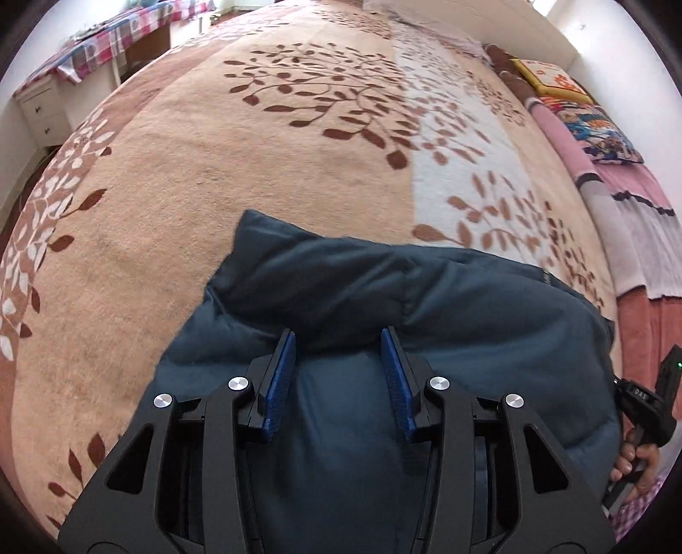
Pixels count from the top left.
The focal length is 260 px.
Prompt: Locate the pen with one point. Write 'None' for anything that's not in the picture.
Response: None

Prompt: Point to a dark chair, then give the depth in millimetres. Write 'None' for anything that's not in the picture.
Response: None

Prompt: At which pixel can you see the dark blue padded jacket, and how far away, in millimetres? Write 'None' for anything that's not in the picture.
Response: column 341, row 398, 126 mm

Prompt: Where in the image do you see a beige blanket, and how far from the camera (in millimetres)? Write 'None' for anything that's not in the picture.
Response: column 179, row 204, 163 mm

